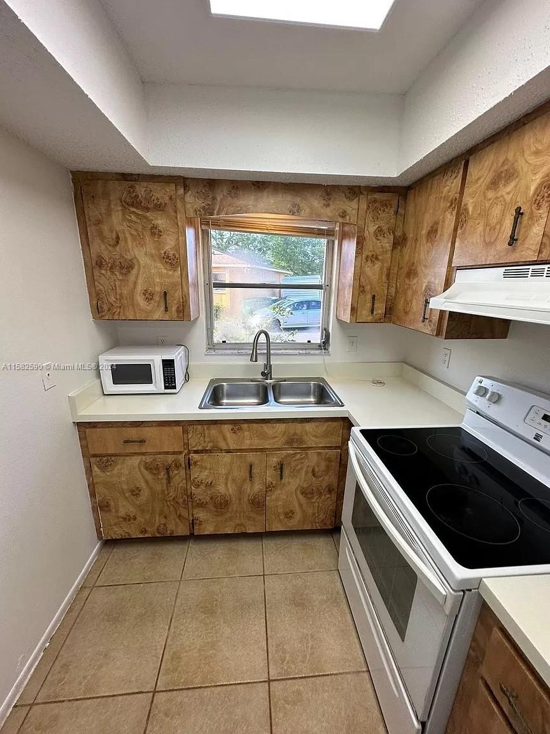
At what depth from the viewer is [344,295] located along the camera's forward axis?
6.75ft

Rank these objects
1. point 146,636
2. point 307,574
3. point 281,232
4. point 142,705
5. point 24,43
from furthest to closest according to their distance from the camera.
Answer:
point 281,232 → point 307,574 → point 146,636 → point 142,705 → point 24,43

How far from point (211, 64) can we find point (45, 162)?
0.89 meters

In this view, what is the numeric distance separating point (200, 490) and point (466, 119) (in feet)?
7.00

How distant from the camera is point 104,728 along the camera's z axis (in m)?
1.12

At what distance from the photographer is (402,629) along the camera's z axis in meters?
1.00

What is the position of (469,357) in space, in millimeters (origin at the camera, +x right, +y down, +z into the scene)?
(1100, -56, 1698)

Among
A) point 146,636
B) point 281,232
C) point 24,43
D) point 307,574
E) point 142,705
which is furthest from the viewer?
point 281,232

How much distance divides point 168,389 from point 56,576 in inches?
41.1

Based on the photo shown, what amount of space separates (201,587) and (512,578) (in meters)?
1.49

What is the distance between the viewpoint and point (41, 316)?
1369 mm

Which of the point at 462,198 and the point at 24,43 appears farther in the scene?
the point at 462,198

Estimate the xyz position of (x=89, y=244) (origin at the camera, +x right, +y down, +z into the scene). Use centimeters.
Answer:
(-105, -69, 171)

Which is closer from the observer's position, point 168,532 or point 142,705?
point 142,705

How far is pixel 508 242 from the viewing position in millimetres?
1075

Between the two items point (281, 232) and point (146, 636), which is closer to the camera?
point (146, 636)

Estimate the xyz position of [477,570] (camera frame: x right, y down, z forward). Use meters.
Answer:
(0.52, 0.52, 0.77)

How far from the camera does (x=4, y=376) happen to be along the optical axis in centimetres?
116

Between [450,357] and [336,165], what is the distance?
1.29 meters

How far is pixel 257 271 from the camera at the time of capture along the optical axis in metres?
2.22

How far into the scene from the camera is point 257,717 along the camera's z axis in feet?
3.79

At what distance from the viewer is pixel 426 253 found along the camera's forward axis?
1575mm

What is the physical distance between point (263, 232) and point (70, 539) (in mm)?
2126
